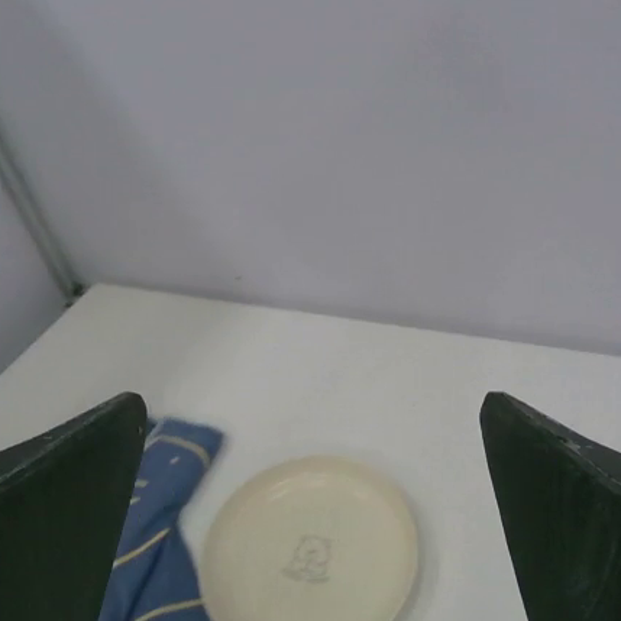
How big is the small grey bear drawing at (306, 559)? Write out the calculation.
Actual size: about 4.1 cm
Edges: (304, 581), (310, 535)
Apparent size = sqrt((310 - 304)^2 + (581 - 535)^2) = 46 px
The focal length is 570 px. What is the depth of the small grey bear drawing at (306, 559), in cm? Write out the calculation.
Depth = focal length * actual size / apparent size = 570 * 4.1 / 46 = 50.8 cm
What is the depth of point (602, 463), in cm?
9.7
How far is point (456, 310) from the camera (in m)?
0.725
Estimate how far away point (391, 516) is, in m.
0.544
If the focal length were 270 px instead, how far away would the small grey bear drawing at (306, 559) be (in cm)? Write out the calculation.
Depth = focal length * actual size / apparent size = 270 * 4.1 / 46 = 24.1 cm
